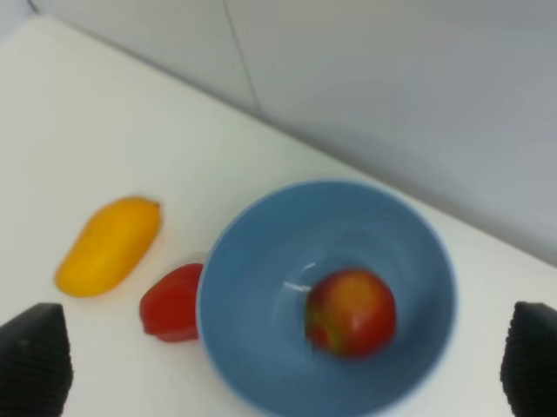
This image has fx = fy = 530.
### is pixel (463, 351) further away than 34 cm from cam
yes

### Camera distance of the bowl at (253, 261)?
47.2 cm

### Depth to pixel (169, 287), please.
47.4 cm

